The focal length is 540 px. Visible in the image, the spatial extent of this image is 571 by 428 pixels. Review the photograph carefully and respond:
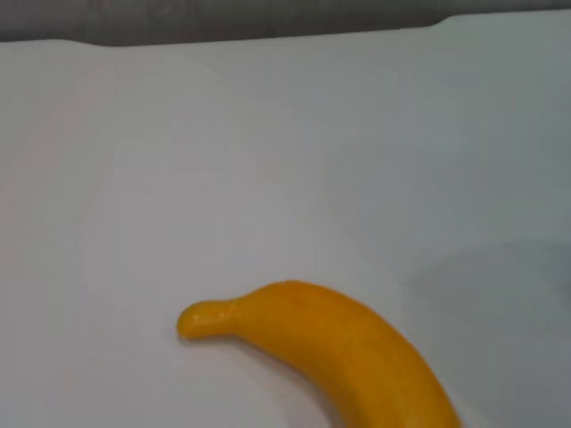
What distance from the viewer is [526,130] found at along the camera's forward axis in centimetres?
38.1

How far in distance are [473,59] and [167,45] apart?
0.842ft

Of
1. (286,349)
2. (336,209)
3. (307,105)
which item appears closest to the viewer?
(286,349)

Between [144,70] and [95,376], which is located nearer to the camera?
[95,376]

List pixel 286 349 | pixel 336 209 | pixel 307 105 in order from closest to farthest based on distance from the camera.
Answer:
pixel 286 349 → pixel 336 209 → pixel 307 105

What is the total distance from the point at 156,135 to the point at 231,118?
2.16 inches

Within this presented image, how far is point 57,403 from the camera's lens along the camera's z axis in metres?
0.237

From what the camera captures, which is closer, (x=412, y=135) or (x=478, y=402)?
(x=478, y=402)

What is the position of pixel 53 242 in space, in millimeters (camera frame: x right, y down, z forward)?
(-124, 15, 300)

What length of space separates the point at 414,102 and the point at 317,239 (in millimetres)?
163

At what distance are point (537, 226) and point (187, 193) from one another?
0.206 metres

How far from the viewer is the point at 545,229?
31.6cm

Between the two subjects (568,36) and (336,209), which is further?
(568,36)

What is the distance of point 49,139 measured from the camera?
368 millimetres

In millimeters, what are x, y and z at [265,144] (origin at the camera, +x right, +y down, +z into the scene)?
(-10, -49, 368)

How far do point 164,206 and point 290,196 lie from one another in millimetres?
75

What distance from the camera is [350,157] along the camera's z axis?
0.358m

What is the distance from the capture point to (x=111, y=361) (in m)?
0.251

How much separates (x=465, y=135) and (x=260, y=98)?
0.151 m

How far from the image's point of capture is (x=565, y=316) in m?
0.275

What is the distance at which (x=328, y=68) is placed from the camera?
444mm

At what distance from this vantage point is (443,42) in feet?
1.575

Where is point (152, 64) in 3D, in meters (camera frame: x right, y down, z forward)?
(-0.103, -0.123, 0.443)
